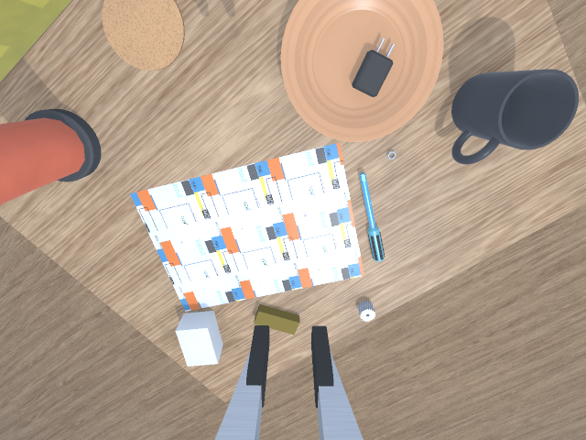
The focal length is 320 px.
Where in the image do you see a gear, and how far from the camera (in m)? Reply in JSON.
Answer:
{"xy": [366, 311], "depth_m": 0.491}

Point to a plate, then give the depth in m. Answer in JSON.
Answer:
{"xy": [338, 56], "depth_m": 0.367}

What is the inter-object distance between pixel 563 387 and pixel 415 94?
1.873 metres

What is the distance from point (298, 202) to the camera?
1.454ft

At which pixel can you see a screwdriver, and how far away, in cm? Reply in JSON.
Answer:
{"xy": [373, 227], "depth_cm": 44.4}

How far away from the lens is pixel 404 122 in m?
0.379

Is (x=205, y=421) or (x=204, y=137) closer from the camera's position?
(x=204, y=137)

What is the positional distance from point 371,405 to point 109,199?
5.268 feet

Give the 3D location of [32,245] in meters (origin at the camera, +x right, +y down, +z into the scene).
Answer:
(-1.006, 0.097, 1.218)

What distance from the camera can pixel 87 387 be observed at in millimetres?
1524

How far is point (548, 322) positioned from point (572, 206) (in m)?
1.237

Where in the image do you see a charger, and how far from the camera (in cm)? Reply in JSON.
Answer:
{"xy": [373, 71], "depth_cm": 35.6}

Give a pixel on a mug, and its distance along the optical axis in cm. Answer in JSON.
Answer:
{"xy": [522, 113], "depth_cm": 36.7}

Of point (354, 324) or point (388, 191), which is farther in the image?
point (354, 324)

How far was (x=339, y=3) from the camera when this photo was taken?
34.3 cm

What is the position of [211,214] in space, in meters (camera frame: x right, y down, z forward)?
(-0.116, -0.007, 0.451)

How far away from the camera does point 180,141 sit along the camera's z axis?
41.1cm

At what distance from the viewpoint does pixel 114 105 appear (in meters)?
0.394

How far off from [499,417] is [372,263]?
172.0 centimetres

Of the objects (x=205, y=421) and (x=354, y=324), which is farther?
(x=205, y=421)

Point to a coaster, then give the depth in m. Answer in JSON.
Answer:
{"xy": [145, 31], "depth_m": 0.358}

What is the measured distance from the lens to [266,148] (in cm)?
41.4

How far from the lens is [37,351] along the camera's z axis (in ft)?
4.706
